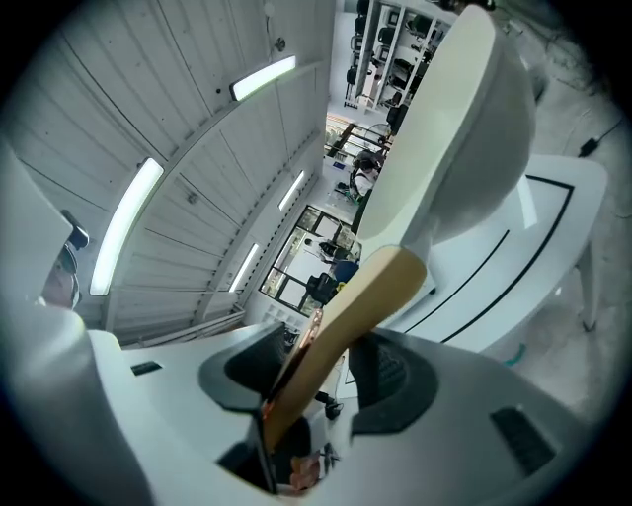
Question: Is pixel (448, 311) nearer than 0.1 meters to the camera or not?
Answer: No

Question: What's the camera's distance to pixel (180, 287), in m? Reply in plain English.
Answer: 1.90 meters from the camera.

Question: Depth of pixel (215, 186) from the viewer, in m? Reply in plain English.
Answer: Estimated at 1.81 meters.

